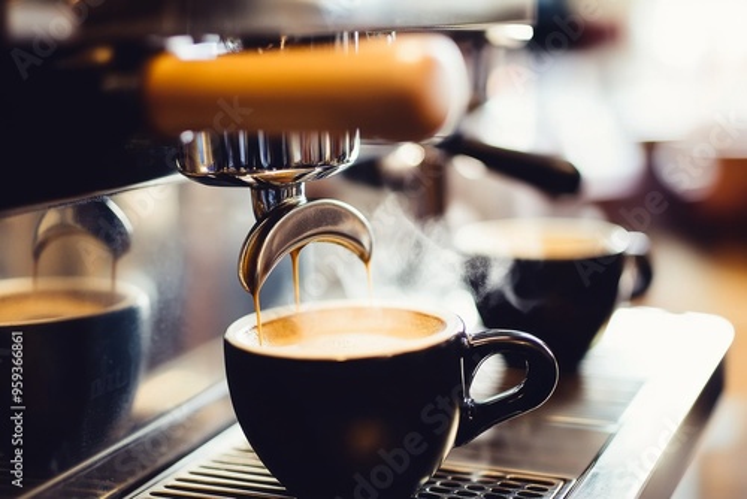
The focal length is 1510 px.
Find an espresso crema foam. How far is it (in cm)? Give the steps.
Pixel: (342, 332)
Opposite edges: (229, 336), (445, 329)
Size in pixels = √((445 − 229)² + (336 − 329)²) = 216 px
True size ≈ 8.3 cm
Depth = focal length × true size / size in pixels = 1510 × 8.3 / 216 = 58.0 cm
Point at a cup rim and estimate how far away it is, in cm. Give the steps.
Pixel: (326, 305)
Opposite edges: (224, 335), (463, 326)
Size in pixels = √((463 − 224)² + (335 − 326)²) = 239 px
True size ≈ 8.6 cm
Depth = focal length × true size / size in pixels = 1510 × 8.6 / 239 = 54.3 cm
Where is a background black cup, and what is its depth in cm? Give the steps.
Pixel: (553, 277)
Opposite edges: (465, 269), (649, 284)
Size in pixels = √((649 − 465)² + (284 − 269)²) = 185 px
True size ≈ 8.5 cm
Depth = focal length × true size / size in pixels = 1510 × 8.5 / 185 = 69.4 cm
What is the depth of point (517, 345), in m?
0.551
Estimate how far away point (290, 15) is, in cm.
46.7
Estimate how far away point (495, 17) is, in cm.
60.2
